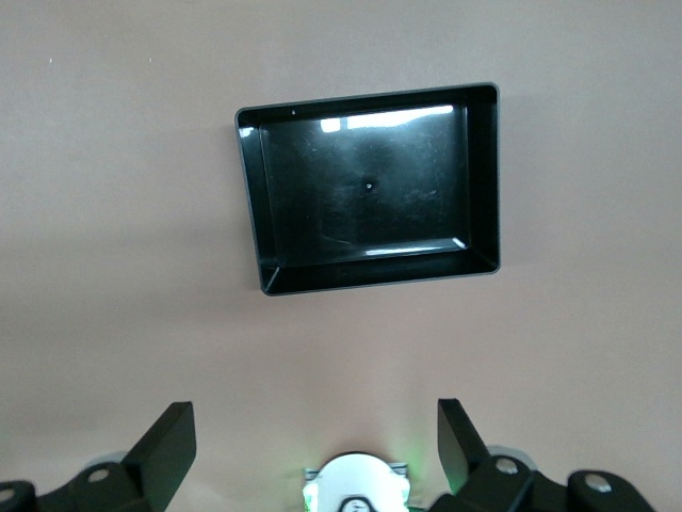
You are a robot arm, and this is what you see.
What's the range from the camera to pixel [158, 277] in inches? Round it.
26
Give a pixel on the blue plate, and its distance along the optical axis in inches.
Not found.
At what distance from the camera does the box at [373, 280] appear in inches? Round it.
22
